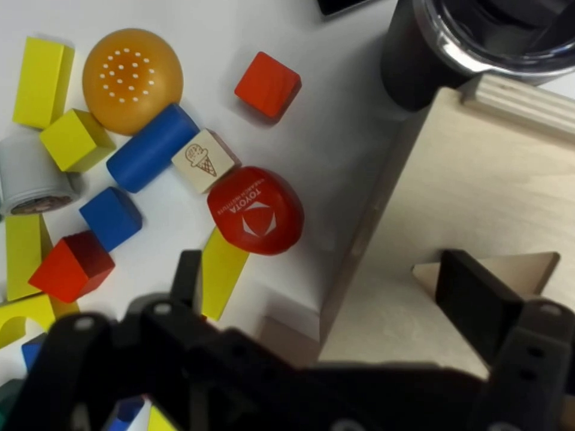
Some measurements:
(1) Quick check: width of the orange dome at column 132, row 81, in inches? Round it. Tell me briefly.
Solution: The physical width of the orange dome at column 132, row 81 comes out to 3 inches.
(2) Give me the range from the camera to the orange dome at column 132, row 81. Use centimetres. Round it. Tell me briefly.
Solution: The orange dome at column 132, row 81 appears at a camera distance of 28 centimetres.
